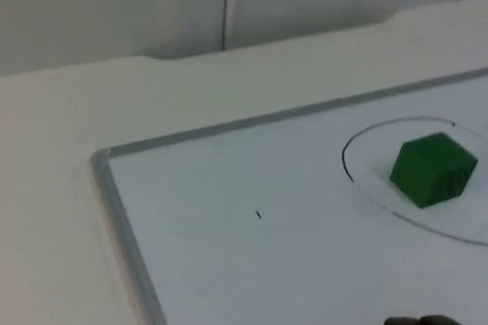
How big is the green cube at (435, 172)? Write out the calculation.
Actual span ≈ 7.6 cm
Edge pixels: (402, 147), (461, 192)
Span in the image = √((461 − 402)² + (192 − 147)²) = 74 px
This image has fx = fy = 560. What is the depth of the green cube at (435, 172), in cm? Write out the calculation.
Distance = focal length × actual span / span in the image = 560 × 7.6 / 74 = 57.5 cm
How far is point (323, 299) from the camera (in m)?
0.470
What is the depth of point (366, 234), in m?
0.526
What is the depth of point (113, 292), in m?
0.474
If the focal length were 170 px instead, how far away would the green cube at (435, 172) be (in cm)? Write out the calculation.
Distance = focal length × actual span / span in the image = 170 × 7.6 / 74 = 17.5 cm
